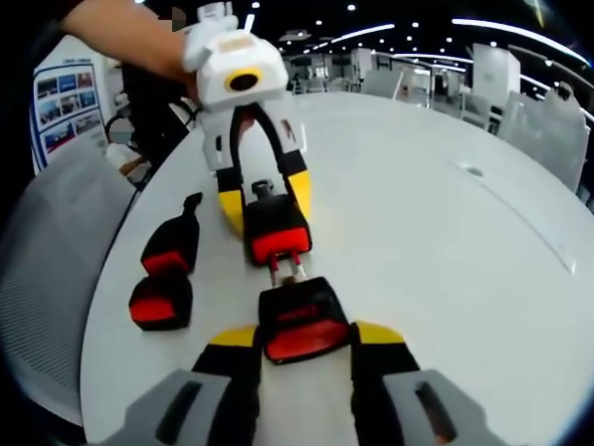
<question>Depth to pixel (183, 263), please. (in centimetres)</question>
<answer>15.8</answer>
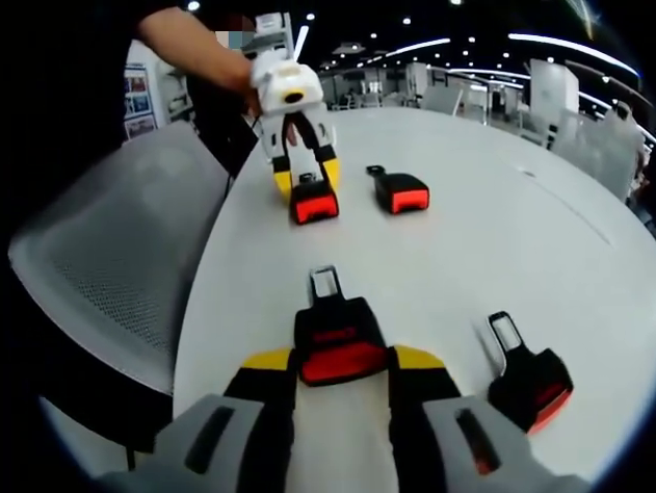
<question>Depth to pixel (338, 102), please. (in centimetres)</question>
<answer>512.3</answer>
